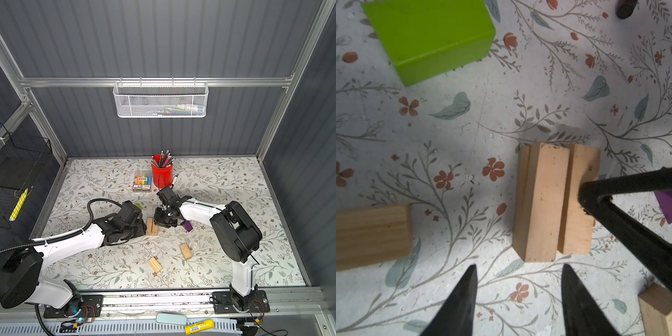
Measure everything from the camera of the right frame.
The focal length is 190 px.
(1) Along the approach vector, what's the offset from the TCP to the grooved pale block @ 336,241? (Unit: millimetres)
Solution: Roughly 13 mm ahead of the tips.
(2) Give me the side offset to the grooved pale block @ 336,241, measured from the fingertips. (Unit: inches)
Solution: Close to 3.7 in left.
